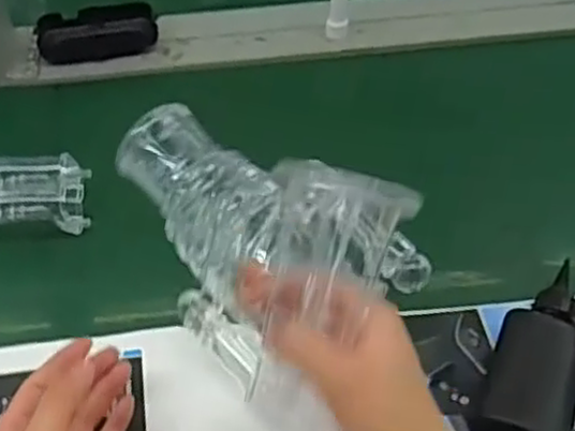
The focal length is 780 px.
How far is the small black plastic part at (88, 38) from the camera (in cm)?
73.6
